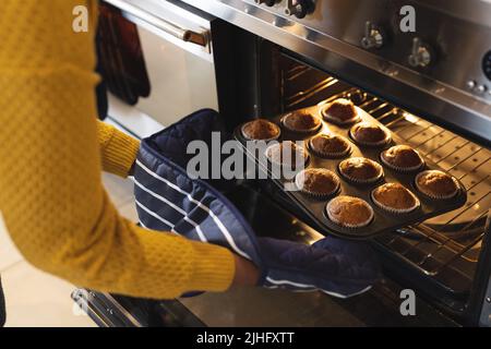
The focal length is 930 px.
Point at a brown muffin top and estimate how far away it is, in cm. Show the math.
Position in the image: (318, 181)
Endpoints: (296, 179), (338, 183)
Span in pixels = sqrt((338 - 296)^2 + (183 - 179)^2) = 42 px
Physical span: about 6.6 cm
Distance = focal length * physical span / span in pixels = 930 * 6.6 / 42 = 146.1 cm
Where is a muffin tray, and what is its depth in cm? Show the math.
Position in the image: (357, 190)
Endpoints: (235, 135), (457, 207)
Span in pixels = sqrt((457 - 235)^2 + (207 - 135)^2) = 233 px
Physical span: about 34.9 cm
Distance = focal length * physical span / span in pixels = 930 * 34.9 / 233 = 139.3 cm
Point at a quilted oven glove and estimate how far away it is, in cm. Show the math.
Position in the image: (230, 225)
Endpoints: (139, 157), (361, 292)
Span in pixels = sqrt((361 - 139)^2 + (292 - 157)^2) = 260 px
Physical span: about 36.4 cm
Distance = focal length * physical span / span in pixels = 930 * 36.4 / 260 = 130.2 cm
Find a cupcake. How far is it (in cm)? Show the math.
Position in the image: (395, 199)
Endpoints: (372, 193), (419, 204)
Span in pixels = sqrt((419 - 372)^2 + (204 - 193)^2) = 48 px
Physical span: about 7.2 cm
Distance = focal length * physical span / span in pixels = 930 * 7.2 / 48 = 139.5 cm
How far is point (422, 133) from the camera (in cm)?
156.8
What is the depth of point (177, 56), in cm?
161.7
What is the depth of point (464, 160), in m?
1.491
